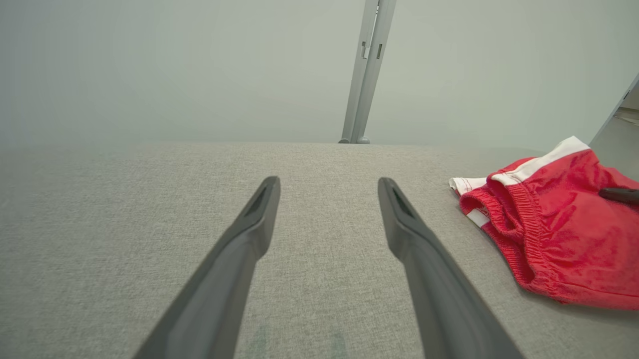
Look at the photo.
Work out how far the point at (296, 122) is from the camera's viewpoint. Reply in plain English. I'd say 683 mm.
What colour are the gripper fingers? Dark grey
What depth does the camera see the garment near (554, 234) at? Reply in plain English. It's roughly 212 mm from the lens.
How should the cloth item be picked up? Pinch a raised fold firmly between the fingers and lift it slowly, since it is soft and will droop.
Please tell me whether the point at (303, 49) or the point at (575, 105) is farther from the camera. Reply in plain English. Farther: the point at (575, 105)
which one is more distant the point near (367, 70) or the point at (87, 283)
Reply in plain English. The point near (367, 70) sits farther back.
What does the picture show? A gripper's two dark fingers reach over a grey, fabric-like surface with a crumpled red and white garment on the right and a pale wall or panel behind.
